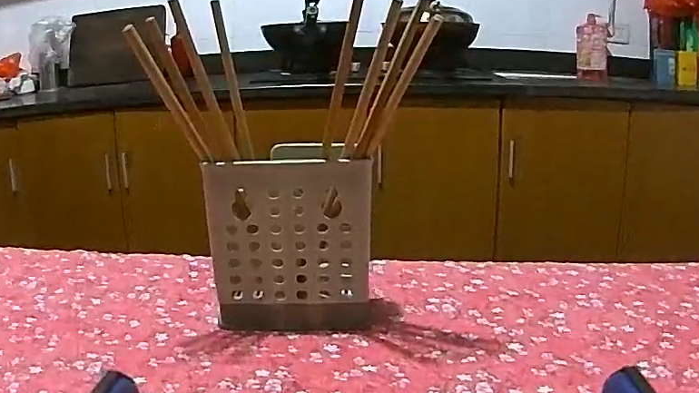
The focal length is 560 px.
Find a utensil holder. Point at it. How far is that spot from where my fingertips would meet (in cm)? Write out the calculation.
Where the fingertips would meet: pixel (377, 376), depth ~ 12.9 cm
Utensil holder: pixel (286, 222), depth ~ 43.2 cm
Ahead = object depth - fingertip depth = 43.2 - 12.9 = 30.3 cm
Right of the fingertips ~ -6.9 cm
Down from the fingertips ~ -3.6 cm
Total distance = sqrt(ahead**2 + right**2 + down**2) = sqrt(30.3**2 + (-6.9)**2 + (-3.6)**2) = 31.3 cm
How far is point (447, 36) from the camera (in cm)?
170.3
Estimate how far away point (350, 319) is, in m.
0.464
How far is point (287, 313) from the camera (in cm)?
45.8
